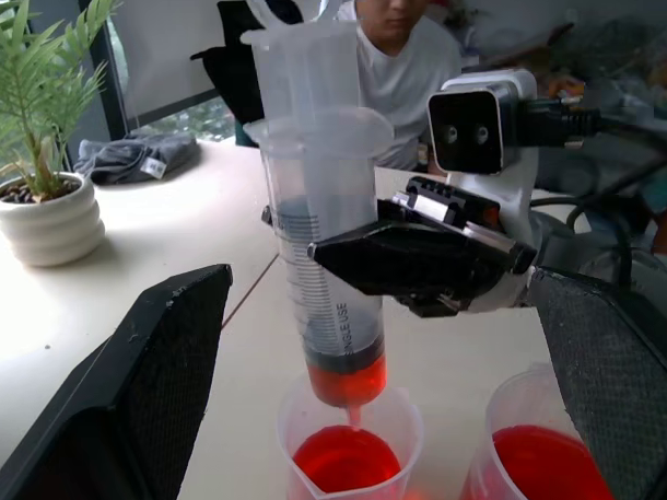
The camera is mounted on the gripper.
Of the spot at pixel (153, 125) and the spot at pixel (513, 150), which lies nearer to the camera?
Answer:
The spot at pixel (513, 150).
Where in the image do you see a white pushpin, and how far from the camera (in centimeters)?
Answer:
I don't see any white pushpin in this image.
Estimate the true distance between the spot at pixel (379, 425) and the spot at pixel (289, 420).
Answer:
Approximately 5.5 cm.
